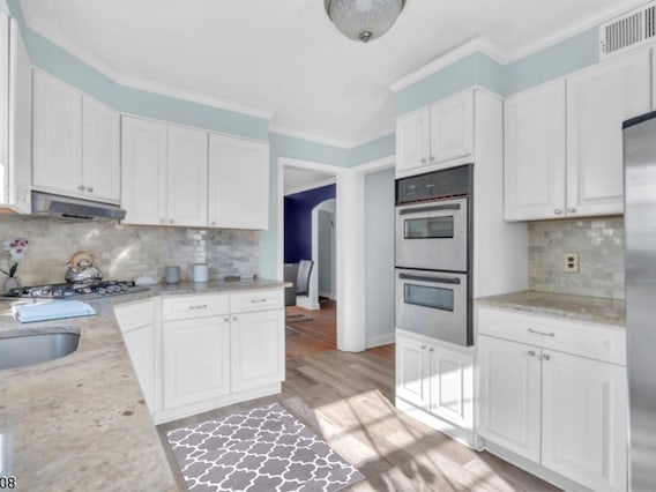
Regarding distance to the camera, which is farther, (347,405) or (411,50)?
(347,405)

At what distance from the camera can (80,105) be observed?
7.32 feet

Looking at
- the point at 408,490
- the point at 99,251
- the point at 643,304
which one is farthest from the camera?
the point at 99,251

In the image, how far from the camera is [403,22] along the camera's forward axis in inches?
78.3

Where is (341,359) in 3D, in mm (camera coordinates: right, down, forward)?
(143, 1250, 3860)

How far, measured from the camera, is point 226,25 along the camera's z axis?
2017 mm

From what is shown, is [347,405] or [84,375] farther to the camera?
[347,405]

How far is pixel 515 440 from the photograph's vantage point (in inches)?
77.8

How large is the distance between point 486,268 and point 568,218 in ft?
1.89

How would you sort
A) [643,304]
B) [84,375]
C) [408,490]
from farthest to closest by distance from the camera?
[408,490] → [643,304] → [84,375]

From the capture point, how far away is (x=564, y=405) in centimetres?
178

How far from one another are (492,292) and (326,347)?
2531 millimetres

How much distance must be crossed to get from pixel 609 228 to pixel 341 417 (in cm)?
214

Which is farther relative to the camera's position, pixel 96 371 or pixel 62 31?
pixel 62 31

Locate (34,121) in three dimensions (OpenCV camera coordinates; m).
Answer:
(-1.62, -0.68, 1.91)

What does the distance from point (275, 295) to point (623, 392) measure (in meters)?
2.25

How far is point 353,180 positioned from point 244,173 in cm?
149

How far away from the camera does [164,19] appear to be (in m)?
1.96

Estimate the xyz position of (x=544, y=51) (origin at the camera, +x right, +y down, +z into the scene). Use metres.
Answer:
(1.34, -1.21, 2.20)

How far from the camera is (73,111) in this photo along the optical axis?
2175 millimetres

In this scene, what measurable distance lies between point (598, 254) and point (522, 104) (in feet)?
3.44

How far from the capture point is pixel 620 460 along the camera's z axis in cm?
160

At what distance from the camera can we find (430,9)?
74.3 inches
